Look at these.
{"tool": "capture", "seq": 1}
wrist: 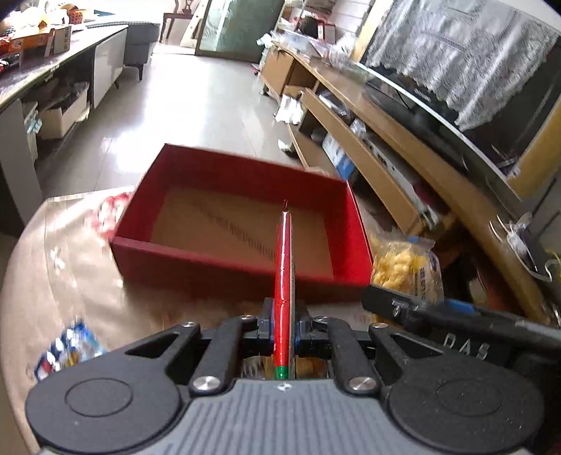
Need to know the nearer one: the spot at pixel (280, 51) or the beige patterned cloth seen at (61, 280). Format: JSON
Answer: {"result": "beige patterned cloth seen at (61, 280)"}
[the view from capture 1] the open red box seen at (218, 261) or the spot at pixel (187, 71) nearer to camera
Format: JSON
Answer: {"result": "open red box seen at (218, 261)"}
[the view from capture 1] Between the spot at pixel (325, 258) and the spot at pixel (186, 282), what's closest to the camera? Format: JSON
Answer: {"result": "spot at pixel (186, 282)"}
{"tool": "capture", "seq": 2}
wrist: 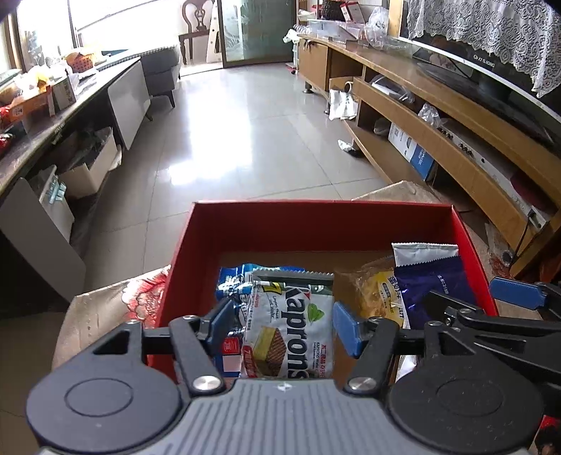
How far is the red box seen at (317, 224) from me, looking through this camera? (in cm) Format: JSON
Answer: {"result_cm": 25.8}
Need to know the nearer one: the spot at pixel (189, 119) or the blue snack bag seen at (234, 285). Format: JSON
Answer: {"result": "blue snack bag seen at (234, 285)"}
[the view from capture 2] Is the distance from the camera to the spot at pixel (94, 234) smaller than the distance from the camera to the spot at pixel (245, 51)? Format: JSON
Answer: {"result": true}
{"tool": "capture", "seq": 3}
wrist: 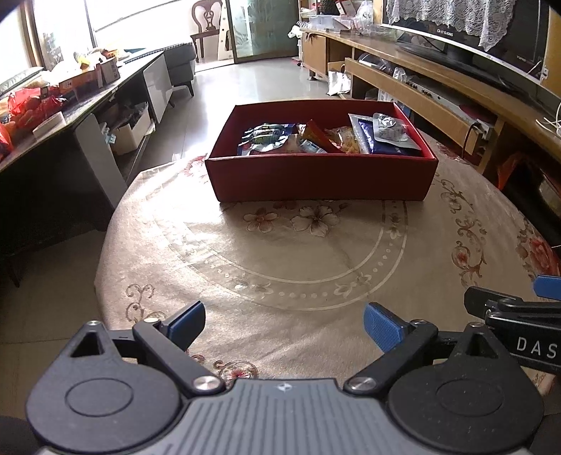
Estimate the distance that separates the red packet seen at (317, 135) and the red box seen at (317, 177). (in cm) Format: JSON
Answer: {"result_cm": 5.8}
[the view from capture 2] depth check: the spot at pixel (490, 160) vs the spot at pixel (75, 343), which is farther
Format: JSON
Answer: {"result": "spot at pixel (490, 160)"}
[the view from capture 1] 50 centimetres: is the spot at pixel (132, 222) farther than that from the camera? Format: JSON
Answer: {"result": false}
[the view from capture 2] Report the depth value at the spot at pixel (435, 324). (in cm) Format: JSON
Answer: {"result_cm": 8.7}
